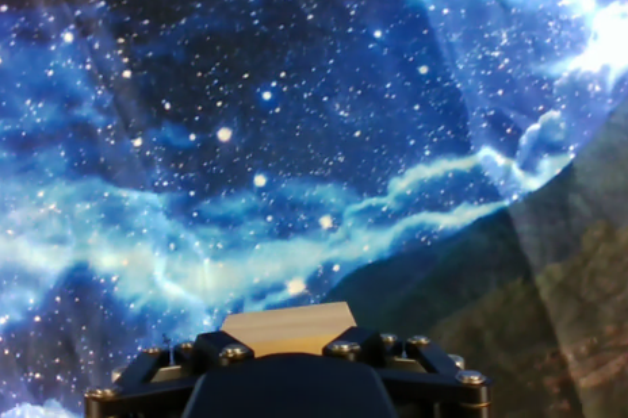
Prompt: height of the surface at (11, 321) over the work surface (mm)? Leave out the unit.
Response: 0

